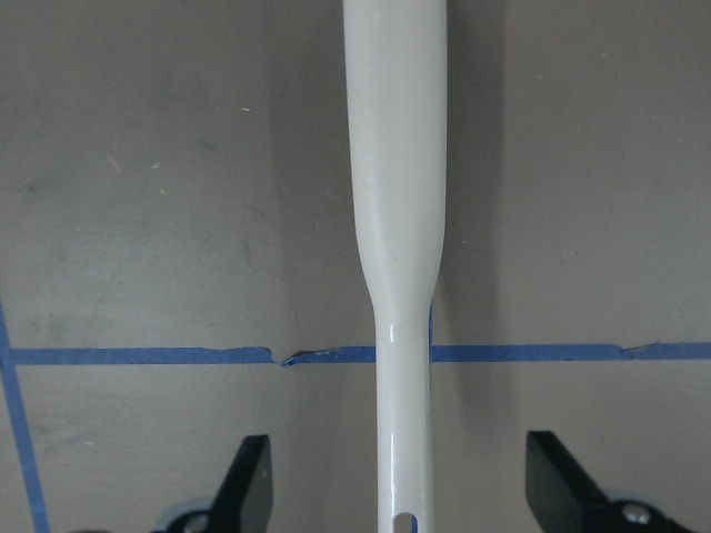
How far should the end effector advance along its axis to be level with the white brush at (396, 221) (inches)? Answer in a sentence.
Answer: Measured along the approach axis, the fingertips are short of the white brush at (396, 221) by 2.2 inches.
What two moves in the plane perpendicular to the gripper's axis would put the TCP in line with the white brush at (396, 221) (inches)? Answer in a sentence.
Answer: In the gripper frame, pointing the fingers straight at the white brush at (396, 221) calls for a shift of 0.1 inches right and 2.8 inches up.
